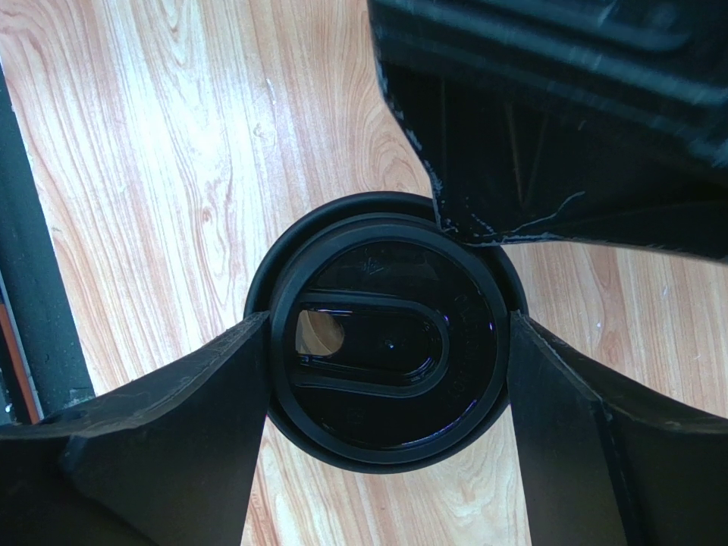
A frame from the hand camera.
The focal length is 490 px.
For the takeout coffee near column 388, row 342 and the surface at column 336, row 134, which is farther from the camera? Answer in a sentence.
In this photo, of the takeout coffee near column 388, row 342 and the surface at column 336, row 134, the more distant one is the surface at column 336, row 134.

depth from camera for the surface at column 415, row 509
Roughly is fine. Answer in a sentence.
The distance between the lens and the surface at column 415, row 509 is 0.26 m.

Is the surface at column 541, row 354 nearer the camera than the surface at column 251, row 311 is? Return a boolean.
True

Distance of the surface at column 305, row 315 from the lens? Roughly is fine. Answer in a sentence.
The surface at column 305, row 315 sits 0.14 m from the camera.

